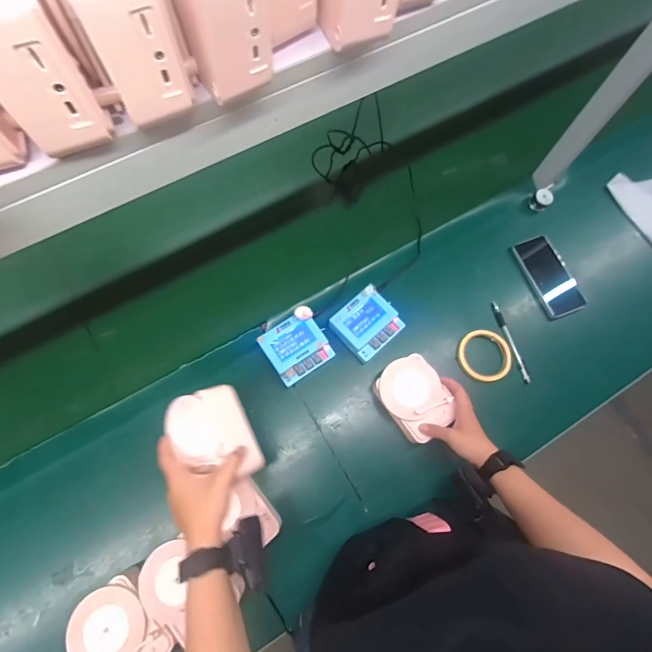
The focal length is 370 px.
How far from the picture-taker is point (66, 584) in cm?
55.6

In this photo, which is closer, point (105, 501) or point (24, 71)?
point (24, 71)

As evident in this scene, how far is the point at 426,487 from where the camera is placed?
592 mm

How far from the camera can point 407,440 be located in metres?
0.621

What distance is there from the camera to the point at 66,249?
0.798 meters

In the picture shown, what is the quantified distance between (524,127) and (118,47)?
0.820 metres

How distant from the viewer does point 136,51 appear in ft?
0.685

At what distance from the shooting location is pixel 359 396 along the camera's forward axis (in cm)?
65.6

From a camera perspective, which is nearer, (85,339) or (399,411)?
(399,411)

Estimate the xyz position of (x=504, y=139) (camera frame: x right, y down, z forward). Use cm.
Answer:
(40.0, -41.7, 82.4)

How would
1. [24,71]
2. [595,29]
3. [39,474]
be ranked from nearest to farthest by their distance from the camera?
[24,71], [595,29], [39,474]

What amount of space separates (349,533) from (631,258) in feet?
2.512

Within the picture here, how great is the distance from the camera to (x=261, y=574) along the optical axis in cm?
40.5

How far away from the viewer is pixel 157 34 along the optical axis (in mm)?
207

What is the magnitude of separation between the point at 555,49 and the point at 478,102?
195 millimetres

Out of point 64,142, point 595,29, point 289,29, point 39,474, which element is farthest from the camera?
point 39,474

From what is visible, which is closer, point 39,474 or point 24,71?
point 24,71

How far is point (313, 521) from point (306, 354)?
27.0 cm

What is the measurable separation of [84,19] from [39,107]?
0.058 metres

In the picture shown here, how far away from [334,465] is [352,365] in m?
0.183

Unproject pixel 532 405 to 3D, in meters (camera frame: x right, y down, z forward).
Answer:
(0.373, 0.144, 0.666)

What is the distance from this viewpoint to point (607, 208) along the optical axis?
786mm

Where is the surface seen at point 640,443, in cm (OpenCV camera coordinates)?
(113.8, 42.4, 133.2)
